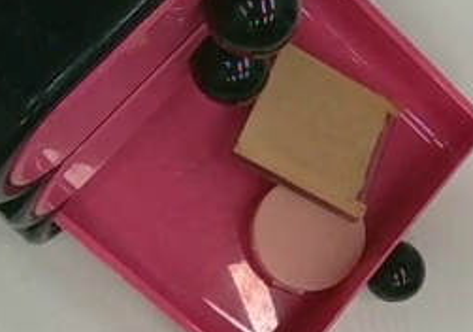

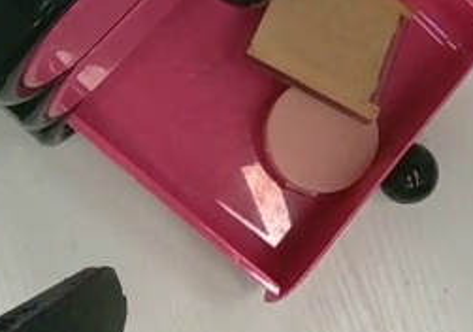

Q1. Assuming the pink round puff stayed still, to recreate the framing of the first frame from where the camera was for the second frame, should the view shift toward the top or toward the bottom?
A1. toward the top

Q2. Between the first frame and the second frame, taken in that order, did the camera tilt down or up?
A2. down

